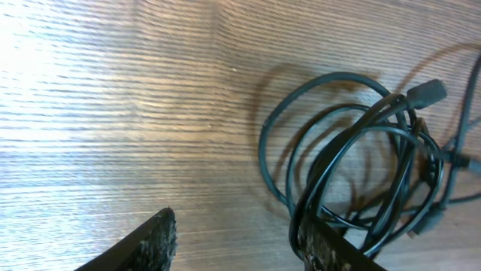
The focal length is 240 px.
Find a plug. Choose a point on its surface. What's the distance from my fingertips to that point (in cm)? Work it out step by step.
Where the fingertips would meet: at (238, 222), depth: about 9.5 cm
Plug: at (428, 93), depth: about 12.5 cm
Forward = object depth - fingertip depth = 12.5 - 9.5 = 3.0 cm
Right of the fingertips: about 9.8 cm
Down from the fingertips: about -5.6 cm
Total distance = sqrt(forward^2 + right^2 + down^2) = sqrt(3.0^2 + 9.8^2 + (-5.6)^2) = 11.7 cm
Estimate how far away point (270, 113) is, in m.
0.141
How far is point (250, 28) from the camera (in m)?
0.127
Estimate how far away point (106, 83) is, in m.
0.114
